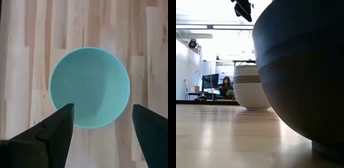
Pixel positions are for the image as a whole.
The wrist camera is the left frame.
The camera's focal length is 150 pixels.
Is the mint bowl at pixel <89, 86> less than 30 centimetres from the gripper's fingertips? Return a boolean. -> True
